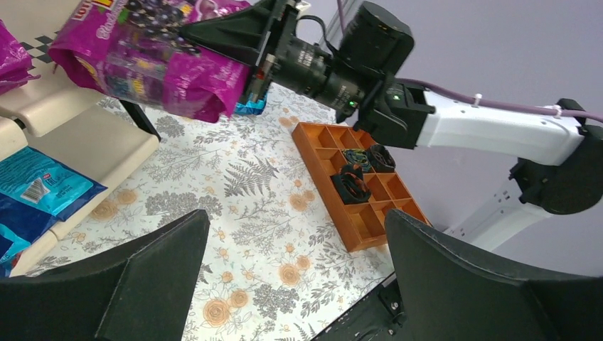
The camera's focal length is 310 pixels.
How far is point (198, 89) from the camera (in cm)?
28.0
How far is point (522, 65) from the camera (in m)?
0.701
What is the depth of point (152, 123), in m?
0.618
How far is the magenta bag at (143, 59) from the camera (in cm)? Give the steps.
True size ≈ 16.1 cm
Endpoints: (51, 57), (234, 61)
Apparent size = √((234 - 51)² + (61 - 57)²) = 183 px
Distance = focal length × true size / apparent size = 310 × 16.1 / 183 = 27.3 cm
